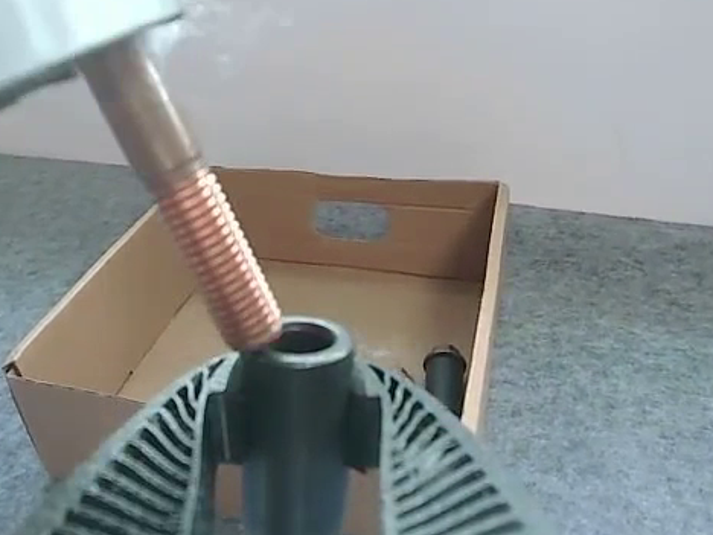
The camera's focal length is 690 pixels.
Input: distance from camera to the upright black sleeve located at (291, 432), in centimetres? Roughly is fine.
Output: 11cm
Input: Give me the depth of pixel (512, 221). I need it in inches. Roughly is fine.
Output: 18in
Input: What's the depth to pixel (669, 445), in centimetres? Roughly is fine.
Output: 29cm
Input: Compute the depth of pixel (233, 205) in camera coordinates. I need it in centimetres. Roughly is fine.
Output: 42cm
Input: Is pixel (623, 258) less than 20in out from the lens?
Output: yes
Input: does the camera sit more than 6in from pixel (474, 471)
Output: no
